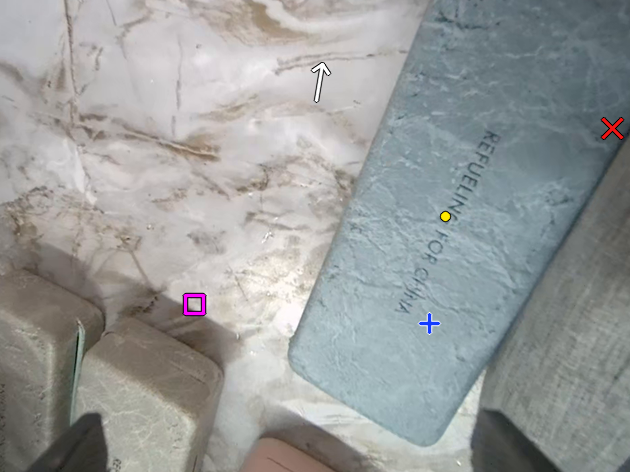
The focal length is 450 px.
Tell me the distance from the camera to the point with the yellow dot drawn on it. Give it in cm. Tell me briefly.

It's 15.0 cm away.

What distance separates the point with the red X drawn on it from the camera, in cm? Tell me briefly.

Around 12.8 cm.

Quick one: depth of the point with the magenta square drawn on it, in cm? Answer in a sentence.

The point with the magenta square drawn on it sits about 23.6 cm away.

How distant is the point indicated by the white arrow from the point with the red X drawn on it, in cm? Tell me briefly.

approx 10.0 cm

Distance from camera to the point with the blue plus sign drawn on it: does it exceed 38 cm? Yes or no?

no

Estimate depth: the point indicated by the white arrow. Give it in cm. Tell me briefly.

That's 17.6 cm.

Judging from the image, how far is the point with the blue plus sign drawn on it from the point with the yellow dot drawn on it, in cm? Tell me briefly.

~3.7 cm

